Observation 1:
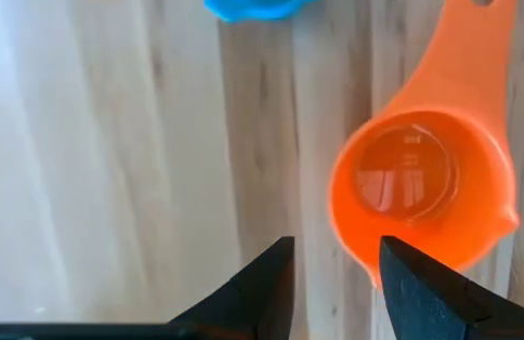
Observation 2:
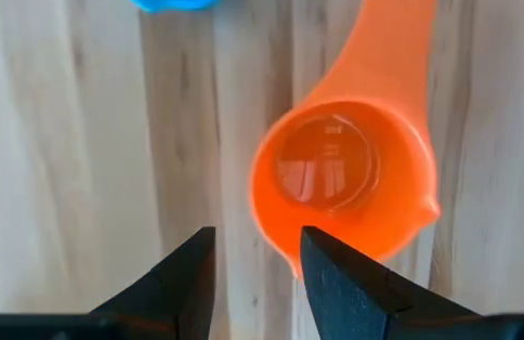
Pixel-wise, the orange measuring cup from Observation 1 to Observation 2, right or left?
left
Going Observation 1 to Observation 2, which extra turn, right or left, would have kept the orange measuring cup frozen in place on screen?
left
